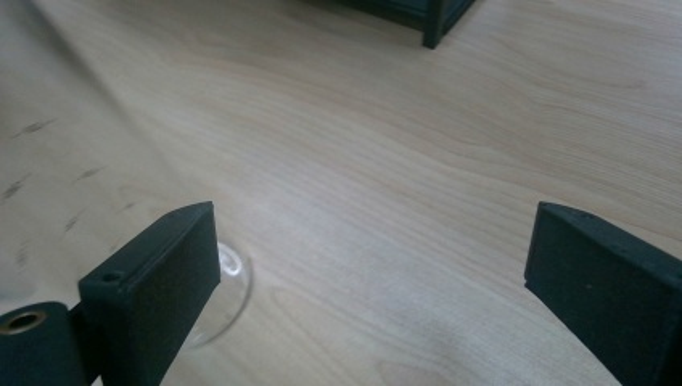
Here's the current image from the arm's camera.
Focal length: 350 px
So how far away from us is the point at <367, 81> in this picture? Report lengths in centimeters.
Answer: About 23.2 centimeters.
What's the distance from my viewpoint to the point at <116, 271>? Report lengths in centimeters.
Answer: About 6.1 centimeters.
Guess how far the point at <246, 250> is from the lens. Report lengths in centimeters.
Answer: About 17.9 centimeters.
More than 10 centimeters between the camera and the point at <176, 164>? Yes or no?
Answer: Yes.
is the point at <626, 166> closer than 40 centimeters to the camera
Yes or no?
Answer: Yes.
